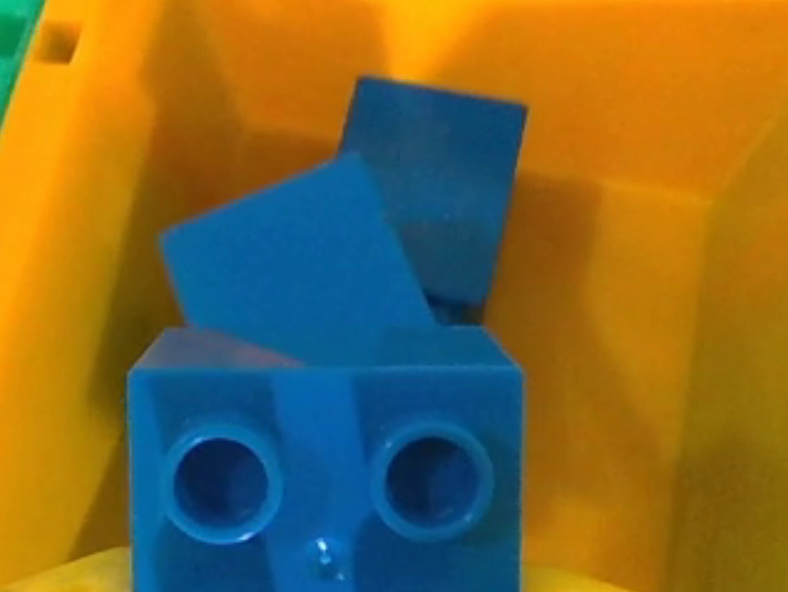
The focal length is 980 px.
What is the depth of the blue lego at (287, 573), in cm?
7.7
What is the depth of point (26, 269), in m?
0.13
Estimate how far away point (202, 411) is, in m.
0.07
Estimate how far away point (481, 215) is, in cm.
16.7
